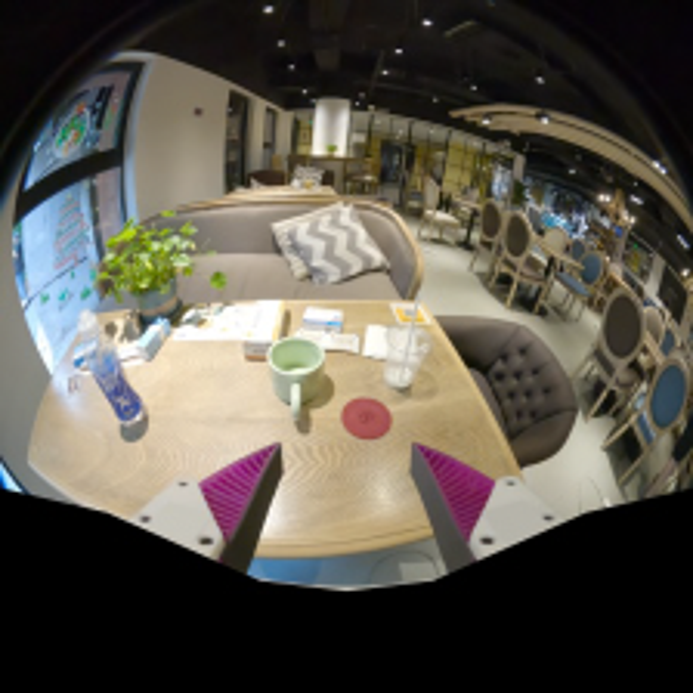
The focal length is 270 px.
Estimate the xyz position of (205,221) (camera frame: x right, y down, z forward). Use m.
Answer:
(-0.873, -0.758, 1.360)

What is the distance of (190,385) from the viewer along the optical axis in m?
0.48

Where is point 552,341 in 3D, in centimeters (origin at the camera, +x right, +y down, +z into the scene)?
(202.6, -3.1, 211.2)

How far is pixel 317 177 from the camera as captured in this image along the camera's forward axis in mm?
3364

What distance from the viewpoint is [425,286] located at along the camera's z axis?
260.5 cm

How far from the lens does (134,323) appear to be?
560 mm

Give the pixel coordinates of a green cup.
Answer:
(298, 369)

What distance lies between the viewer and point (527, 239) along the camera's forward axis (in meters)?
1.91

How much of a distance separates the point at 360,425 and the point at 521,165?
7208 millimetres

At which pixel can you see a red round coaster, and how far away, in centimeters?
[369,419], 47.2 centimeters

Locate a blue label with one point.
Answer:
[112, 388]

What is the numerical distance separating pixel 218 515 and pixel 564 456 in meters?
1.86

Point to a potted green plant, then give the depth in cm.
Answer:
(143,264), 46.5 cm

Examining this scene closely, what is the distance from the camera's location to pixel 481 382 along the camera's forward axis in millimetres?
973

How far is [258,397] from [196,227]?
4.720 ft

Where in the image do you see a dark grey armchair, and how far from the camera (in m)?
(521, 375), 0.823 m

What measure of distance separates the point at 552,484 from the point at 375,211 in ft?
6.24

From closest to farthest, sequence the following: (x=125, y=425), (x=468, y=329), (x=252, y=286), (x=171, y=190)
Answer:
(x=125, y=425) → (x=468, y=329) → (x=252, y=286) → (x=171, y=190)

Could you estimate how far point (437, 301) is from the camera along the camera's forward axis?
2384mm

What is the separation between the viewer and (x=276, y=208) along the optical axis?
1399 mm

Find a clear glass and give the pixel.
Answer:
[406, 357]

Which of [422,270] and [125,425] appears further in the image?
[422,270]

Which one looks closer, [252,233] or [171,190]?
[252,233]
